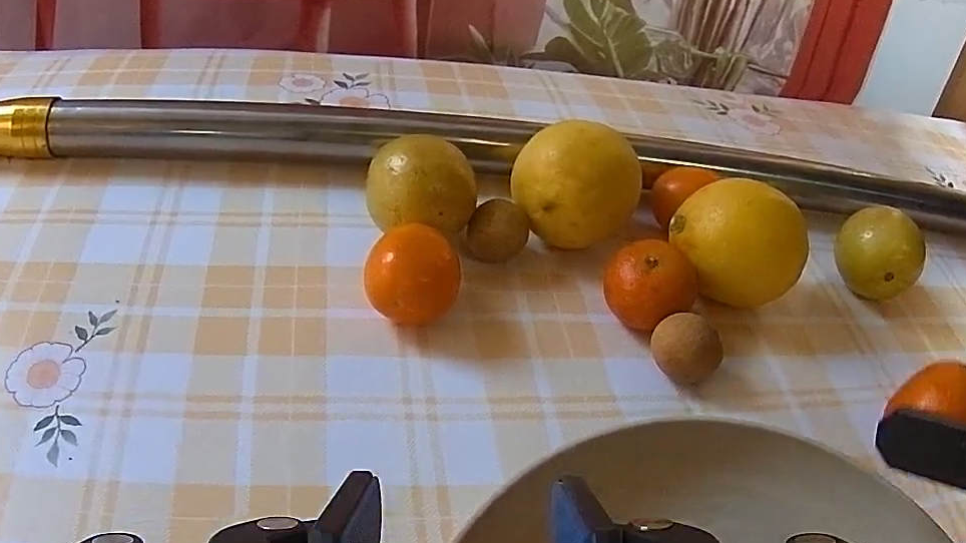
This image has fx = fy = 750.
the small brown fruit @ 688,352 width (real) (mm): 26
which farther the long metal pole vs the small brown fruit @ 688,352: long metal pole
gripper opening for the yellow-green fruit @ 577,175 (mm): 54
